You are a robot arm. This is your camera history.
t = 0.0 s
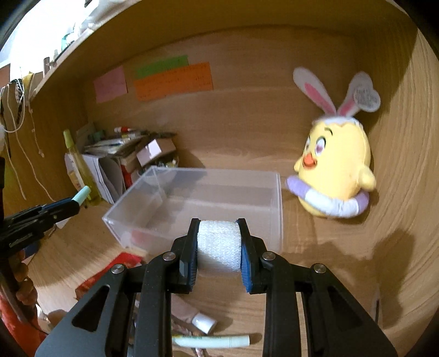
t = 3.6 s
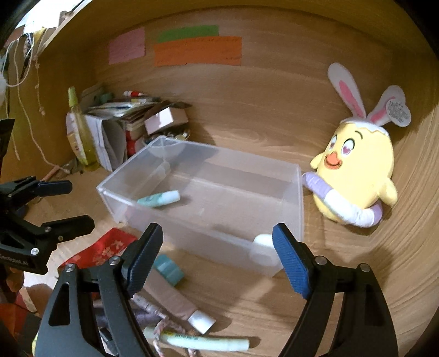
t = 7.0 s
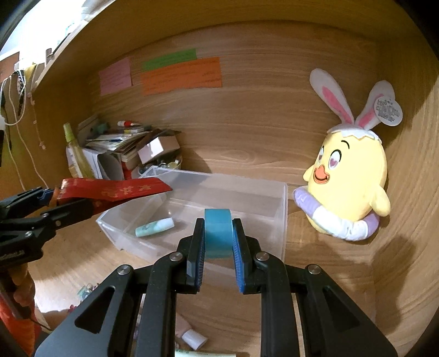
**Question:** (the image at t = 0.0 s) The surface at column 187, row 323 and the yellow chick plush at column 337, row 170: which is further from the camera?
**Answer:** yellow chick plush at column 337, row 170

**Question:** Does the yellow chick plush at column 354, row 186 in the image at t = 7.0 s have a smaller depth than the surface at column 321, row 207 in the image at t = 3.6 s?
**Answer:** Yes

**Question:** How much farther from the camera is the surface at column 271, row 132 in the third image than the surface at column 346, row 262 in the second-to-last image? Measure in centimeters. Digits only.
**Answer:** 13.5

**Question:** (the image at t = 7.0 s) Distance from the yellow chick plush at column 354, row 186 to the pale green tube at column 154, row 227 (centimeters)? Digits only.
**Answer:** 31.4

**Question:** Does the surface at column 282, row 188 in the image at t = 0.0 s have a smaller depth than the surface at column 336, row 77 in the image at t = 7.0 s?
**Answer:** No

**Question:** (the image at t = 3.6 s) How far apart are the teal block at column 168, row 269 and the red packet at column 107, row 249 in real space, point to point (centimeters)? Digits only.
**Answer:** 9.8

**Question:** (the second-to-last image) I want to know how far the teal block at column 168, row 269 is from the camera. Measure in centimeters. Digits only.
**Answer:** 16.7

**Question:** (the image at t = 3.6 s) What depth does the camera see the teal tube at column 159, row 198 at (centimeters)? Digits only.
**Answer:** 26.3

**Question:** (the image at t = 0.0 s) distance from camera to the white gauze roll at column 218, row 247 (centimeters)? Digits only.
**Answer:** 9.0

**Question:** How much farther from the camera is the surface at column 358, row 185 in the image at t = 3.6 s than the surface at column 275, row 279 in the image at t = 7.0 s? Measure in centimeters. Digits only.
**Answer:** 11.4

